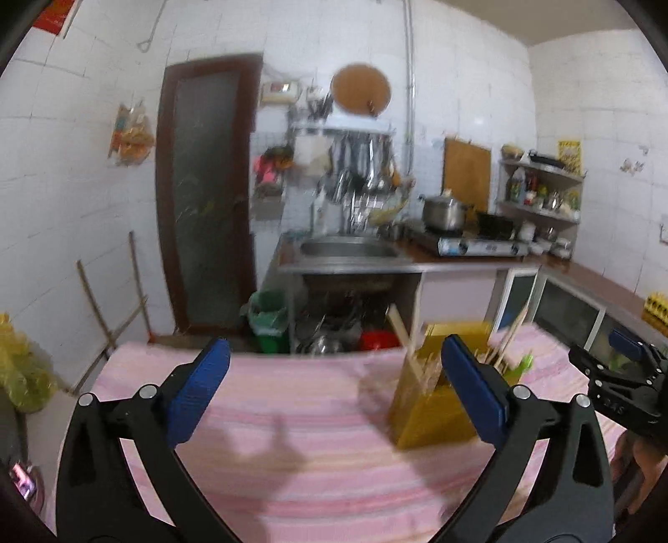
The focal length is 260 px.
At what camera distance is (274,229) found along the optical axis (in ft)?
4.87

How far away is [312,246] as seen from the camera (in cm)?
125.1

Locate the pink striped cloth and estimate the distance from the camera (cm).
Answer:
(292,438), 29.9 cm

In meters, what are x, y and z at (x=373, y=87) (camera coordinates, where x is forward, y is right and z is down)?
(1.265, 0.236, -1.073)

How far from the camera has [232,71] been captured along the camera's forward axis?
1125mm

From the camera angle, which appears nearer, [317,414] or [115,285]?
[317,414]

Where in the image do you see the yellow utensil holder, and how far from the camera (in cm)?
[434, 401], 24.8 cm

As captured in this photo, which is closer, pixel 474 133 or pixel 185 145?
pixel 185 145

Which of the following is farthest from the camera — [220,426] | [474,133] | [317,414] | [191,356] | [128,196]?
[474,133]

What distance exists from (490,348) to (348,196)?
1.22 meters

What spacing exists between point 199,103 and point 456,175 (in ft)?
5.61

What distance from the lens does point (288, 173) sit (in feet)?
4.54

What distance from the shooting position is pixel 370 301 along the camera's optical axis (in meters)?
1.44

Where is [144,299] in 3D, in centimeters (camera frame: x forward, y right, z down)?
(145.9, -134.6, 23.8)

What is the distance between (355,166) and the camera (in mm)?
1372

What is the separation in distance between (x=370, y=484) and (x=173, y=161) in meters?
1.71

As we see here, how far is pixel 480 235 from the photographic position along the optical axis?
133.1cm

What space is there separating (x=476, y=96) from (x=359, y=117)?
0.98 m

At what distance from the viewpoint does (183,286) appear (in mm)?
1527
